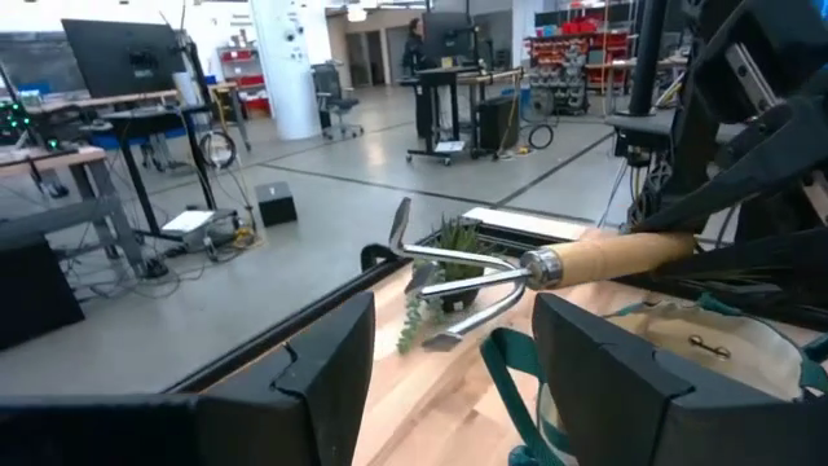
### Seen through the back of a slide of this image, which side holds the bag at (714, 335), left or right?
Left.

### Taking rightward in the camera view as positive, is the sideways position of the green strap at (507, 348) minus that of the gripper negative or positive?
Positive.

